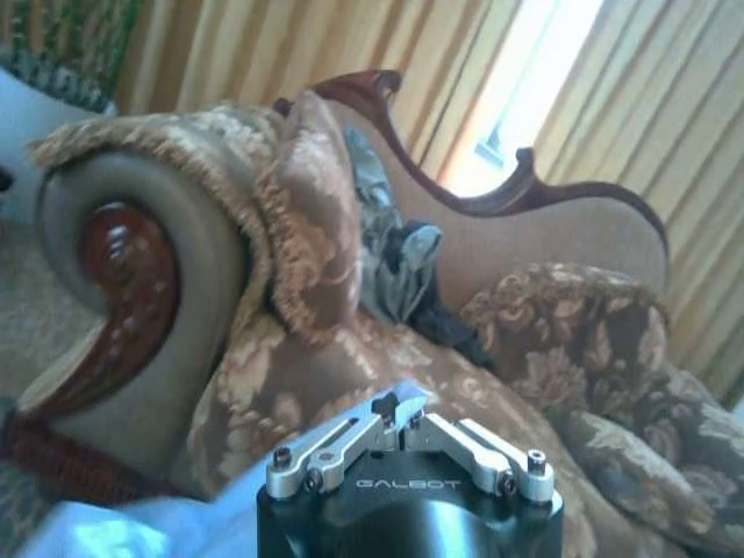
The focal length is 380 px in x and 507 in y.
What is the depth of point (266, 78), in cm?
189.3
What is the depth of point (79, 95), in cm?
115.4
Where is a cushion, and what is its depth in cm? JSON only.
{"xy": [306, 192], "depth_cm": 70.5}
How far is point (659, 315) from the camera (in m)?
1.406
